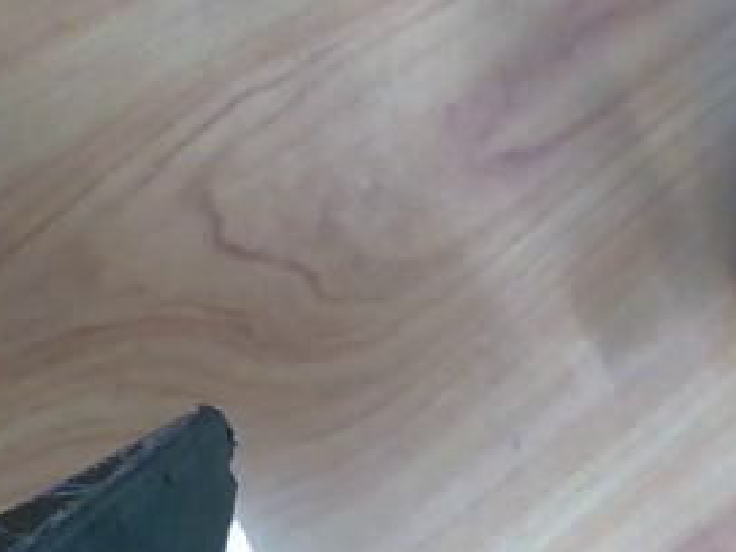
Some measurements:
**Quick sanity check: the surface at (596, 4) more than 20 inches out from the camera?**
no

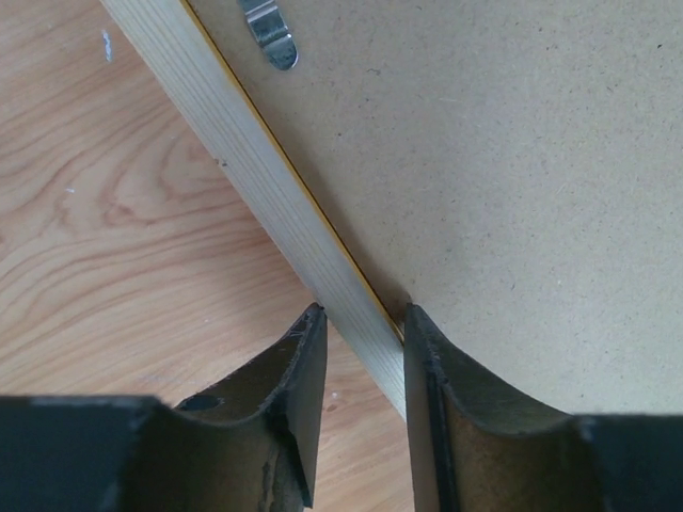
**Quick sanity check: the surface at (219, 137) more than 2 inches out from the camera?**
yes

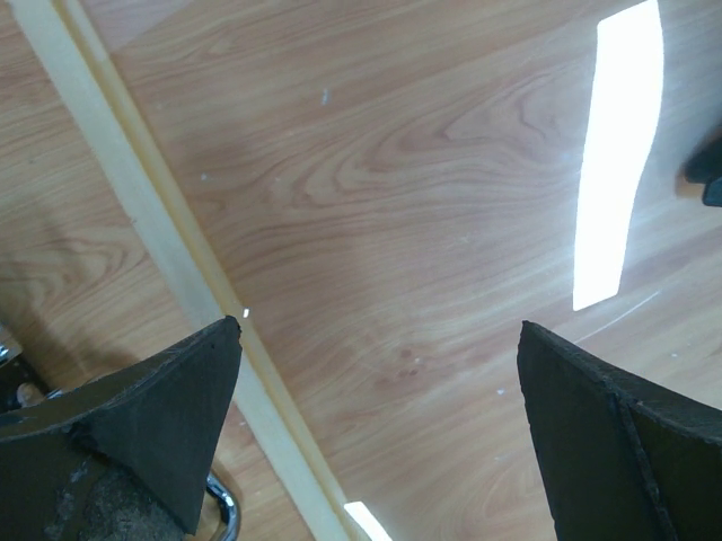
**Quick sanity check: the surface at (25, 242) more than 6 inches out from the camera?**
yes

